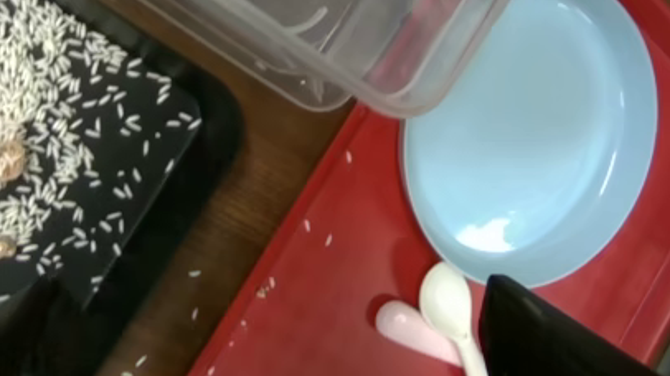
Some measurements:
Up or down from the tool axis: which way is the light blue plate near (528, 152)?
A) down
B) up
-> A
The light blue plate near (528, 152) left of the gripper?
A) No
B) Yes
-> A
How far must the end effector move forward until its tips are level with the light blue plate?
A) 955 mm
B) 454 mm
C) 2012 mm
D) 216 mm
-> D
